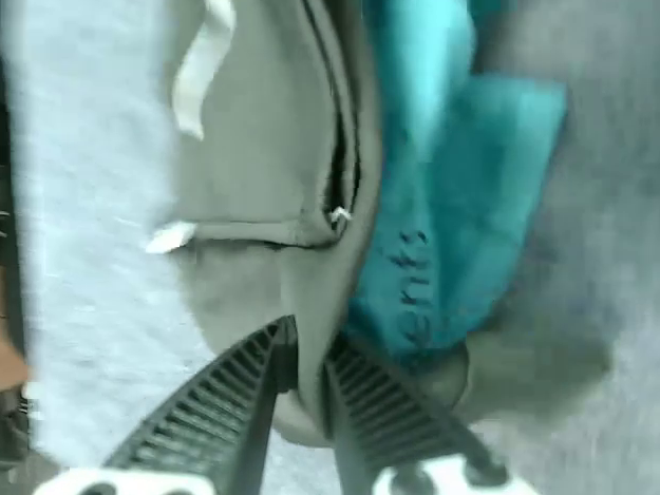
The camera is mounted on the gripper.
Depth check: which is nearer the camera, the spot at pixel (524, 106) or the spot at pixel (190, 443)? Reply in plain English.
Of the spot at pixel (524, 106) and the spot at pixel (190, 443), the lower depth value goes to the spot at pixel (190, 443).

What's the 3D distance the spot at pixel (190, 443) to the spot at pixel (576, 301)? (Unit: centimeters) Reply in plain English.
The spot at pixel (190, 443) and the spot at pixel (576, 301) sit about 16 centimeters from each other.

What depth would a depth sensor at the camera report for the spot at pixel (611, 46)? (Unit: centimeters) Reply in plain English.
From where the picture was taken, the spot at pixel (611, 46) is about 17 centimeters away.

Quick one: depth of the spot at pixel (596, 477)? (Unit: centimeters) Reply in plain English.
In camera coordinates, the spot at pixel (596, 477) has a depth of 20 centimeters.

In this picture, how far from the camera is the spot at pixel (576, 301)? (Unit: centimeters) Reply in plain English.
The spot at pixel (576, 301) is at a depth of 19 centimeters.

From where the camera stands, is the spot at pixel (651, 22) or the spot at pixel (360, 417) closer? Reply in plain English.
From the camera's viewpoint, the closer of the spot at pixel (651, 22) and the spot at pixel (360, 417) is the spot at pixel (360, 417).

